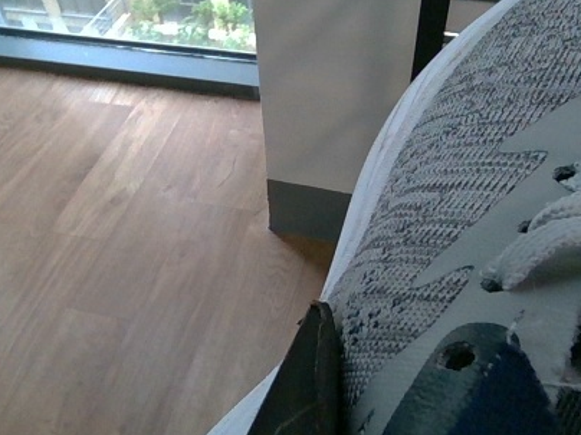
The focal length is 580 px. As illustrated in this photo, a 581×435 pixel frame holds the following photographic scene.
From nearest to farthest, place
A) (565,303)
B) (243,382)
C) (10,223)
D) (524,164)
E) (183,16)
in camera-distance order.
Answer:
(565,303) → (524,164) → (243,382) → (10,223) → (183,16)

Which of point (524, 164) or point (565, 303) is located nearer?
point (565, 303)

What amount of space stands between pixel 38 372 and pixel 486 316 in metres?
0.801

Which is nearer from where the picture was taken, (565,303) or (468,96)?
(565,303)

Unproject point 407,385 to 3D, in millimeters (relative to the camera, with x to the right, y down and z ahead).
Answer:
(15, 21, 73)

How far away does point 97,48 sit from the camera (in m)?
1.280

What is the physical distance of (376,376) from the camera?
77mm

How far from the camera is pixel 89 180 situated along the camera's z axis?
1017mm

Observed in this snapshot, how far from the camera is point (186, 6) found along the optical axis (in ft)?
3.968

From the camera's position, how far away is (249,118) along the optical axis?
1114 mm

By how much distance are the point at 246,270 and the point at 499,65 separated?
0.759m

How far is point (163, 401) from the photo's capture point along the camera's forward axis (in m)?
0.724

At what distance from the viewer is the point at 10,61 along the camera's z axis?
4.218ft

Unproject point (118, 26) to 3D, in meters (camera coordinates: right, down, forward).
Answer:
(-0.394, -0.439, 1.293)

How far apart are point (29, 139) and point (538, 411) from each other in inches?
46.91

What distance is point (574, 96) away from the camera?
3.98 inches

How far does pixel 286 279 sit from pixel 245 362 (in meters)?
0.145

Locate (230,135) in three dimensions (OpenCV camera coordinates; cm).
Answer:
(-11.3, -15.6, 108.2)

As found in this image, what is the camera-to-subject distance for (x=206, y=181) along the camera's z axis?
997mm

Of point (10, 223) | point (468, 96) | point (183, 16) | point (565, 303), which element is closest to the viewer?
point (565, 303)

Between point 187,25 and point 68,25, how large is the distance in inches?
12.64

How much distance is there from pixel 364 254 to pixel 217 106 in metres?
1.083

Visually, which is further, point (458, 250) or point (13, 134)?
point (13, 134)
